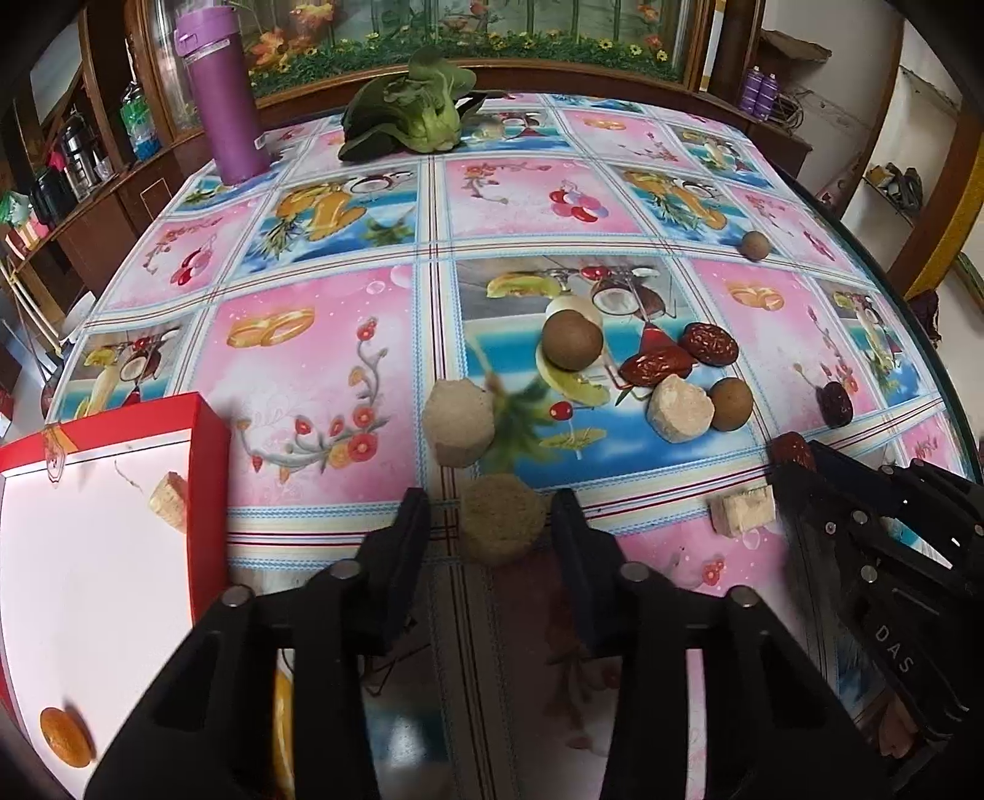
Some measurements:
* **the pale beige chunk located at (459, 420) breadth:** 2.4 cm
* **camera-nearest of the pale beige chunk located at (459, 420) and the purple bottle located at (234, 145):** the pale beige chunk
